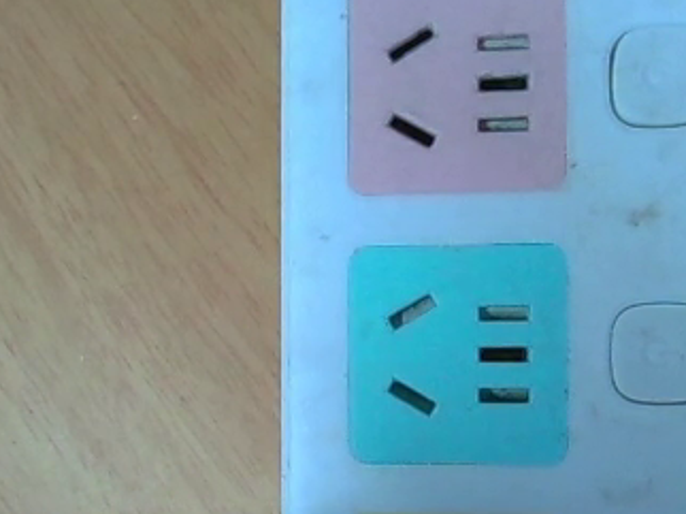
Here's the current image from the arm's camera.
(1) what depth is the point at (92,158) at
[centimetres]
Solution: Depth: 17.7 centimetres.
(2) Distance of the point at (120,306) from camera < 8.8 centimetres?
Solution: nope
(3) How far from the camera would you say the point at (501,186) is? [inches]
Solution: Maybe 5.1 inches.
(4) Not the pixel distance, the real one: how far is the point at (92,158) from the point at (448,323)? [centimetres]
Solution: Roughly 8.8 centimetres.
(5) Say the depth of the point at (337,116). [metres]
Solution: The depth is 0.135 metres.
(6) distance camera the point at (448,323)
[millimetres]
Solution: I'd say 128 millimetres.
